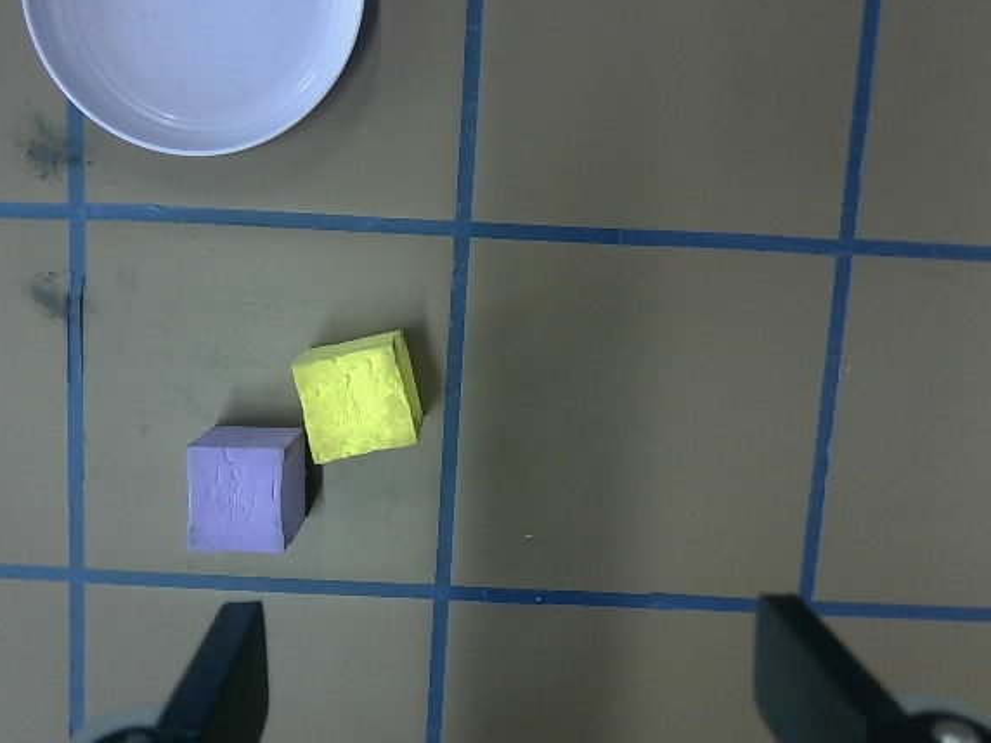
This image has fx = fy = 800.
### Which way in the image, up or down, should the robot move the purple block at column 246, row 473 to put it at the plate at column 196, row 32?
up

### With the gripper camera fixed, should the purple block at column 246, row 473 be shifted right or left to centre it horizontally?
right

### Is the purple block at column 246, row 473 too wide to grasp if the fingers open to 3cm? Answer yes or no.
Yes

